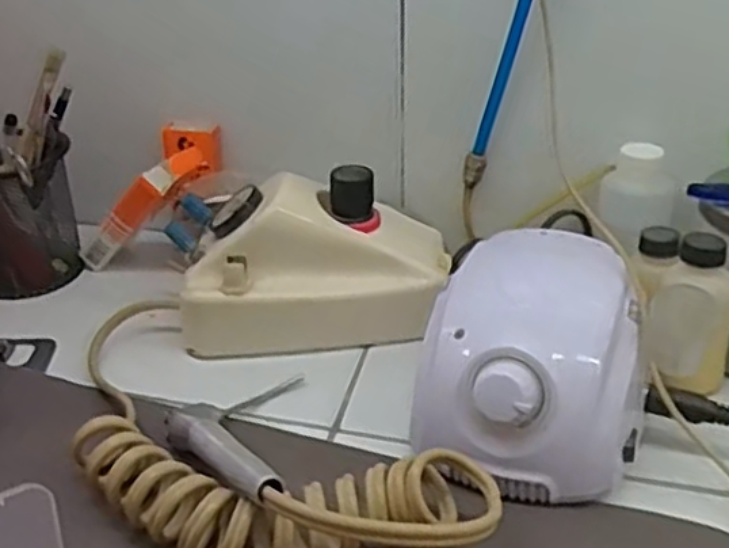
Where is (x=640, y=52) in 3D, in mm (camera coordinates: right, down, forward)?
(240, -195, 746)

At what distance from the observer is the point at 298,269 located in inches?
19.83

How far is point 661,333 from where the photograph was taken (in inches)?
16.91

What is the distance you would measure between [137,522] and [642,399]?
249mm

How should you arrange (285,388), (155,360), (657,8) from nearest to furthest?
1. (285,388)
2. (155,360)
3. (657,8)

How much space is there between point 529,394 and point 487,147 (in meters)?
0.215

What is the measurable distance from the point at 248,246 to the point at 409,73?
160 millimetres

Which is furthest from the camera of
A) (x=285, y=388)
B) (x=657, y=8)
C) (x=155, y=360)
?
(x=657, y=8)

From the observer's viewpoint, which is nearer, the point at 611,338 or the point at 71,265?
the point at 611,338

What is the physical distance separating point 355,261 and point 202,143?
0.149 meters

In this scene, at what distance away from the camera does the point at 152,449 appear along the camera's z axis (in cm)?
38.9

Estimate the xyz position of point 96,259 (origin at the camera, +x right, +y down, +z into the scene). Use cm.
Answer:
(-19.7, -1.0, 59.9)

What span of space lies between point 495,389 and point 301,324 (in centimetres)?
15.9

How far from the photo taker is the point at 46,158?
1.789 ft

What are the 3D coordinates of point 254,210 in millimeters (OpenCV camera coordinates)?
(-69, -39, 515)

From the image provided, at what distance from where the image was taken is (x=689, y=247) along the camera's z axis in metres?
0.450

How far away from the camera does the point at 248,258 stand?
0.495 metres

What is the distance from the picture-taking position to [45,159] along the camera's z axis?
546 millimetres

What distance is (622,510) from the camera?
1.338 feet

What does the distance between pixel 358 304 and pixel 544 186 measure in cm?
14.4

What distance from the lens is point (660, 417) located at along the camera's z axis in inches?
17.44

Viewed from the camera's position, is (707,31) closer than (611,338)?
No

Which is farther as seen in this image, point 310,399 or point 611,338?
point 310,399
